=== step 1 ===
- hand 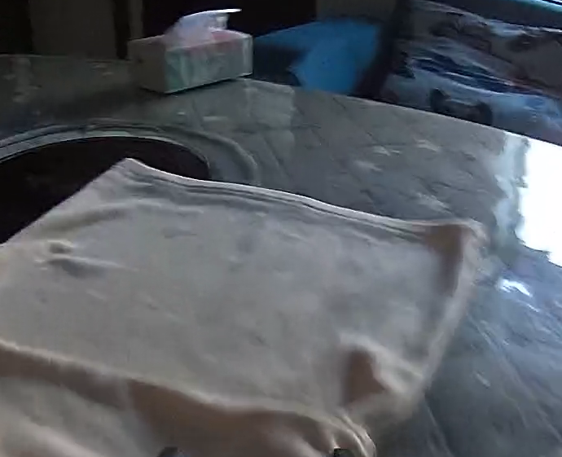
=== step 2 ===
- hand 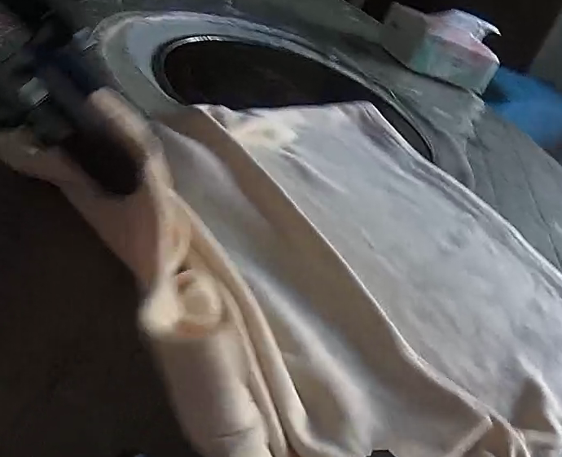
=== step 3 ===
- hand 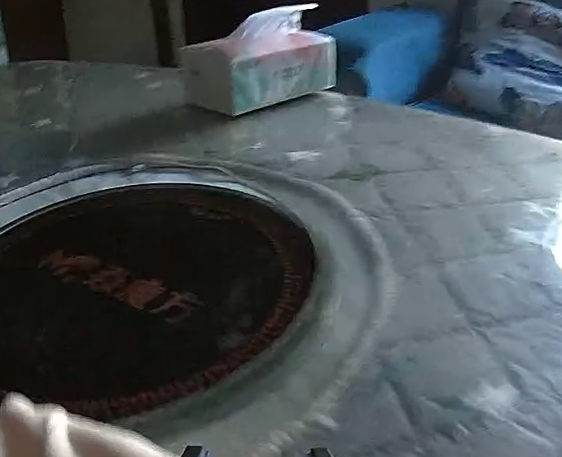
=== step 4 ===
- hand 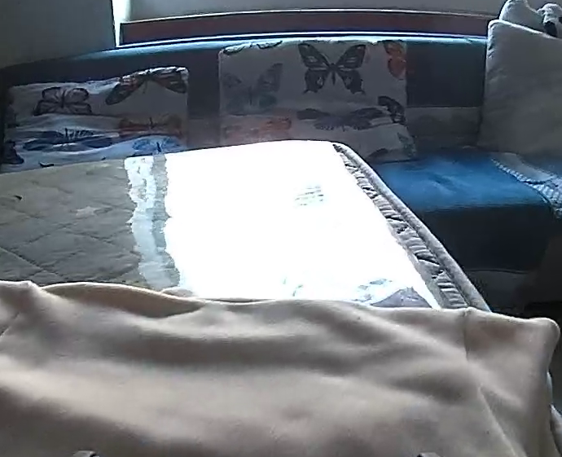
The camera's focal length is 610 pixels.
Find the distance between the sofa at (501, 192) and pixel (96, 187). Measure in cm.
approx. 124 centimeters
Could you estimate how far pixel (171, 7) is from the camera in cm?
approx. 255 centimeters
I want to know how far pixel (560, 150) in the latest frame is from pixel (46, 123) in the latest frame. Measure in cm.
approx. 169 centimeters
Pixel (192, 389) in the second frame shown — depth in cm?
approx. 16 centimeters
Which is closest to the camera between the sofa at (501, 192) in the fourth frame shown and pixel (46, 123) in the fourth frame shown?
the sofa at (501, 192) in the fourth frame shown
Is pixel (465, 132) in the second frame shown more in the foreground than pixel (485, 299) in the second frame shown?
no
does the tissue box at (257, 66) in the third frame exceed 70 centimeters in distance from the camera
no
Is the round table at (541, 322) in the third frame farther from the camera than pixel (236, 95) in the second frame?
no
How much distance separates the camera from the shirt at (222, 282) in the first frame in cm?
approx. 34 centimeters
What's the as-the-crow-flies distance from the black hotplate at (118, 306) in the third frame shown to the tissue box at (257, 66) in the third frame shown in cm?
approx. 29 centimeters
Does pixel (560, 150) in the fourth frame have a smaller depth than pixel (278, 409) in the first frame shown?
no
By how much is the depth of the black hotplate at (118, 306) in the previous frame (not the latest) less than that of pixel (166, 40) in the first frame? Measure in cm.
35 centimeters
